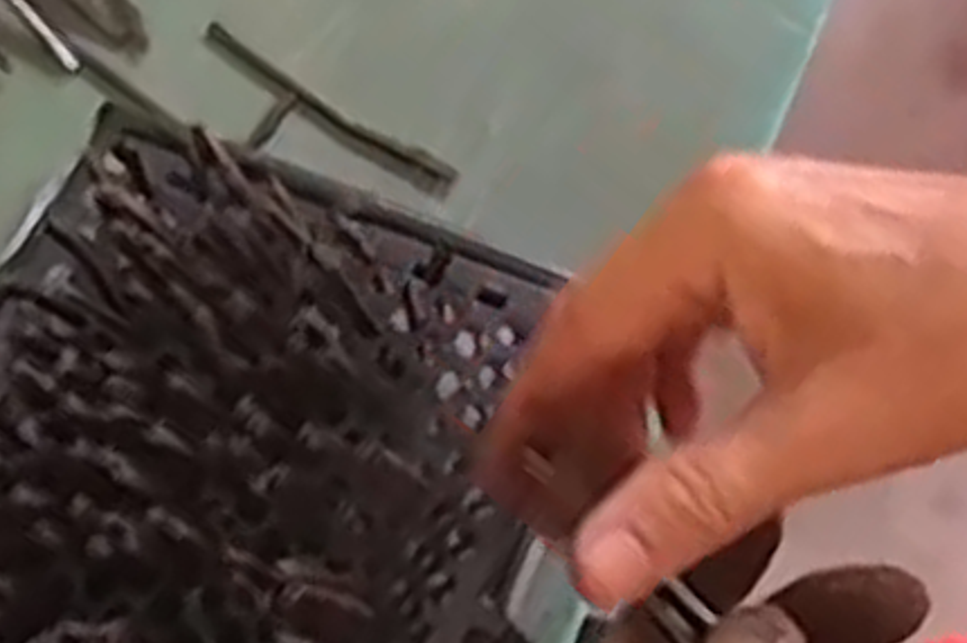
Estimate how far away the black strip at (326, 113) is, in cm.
50.1
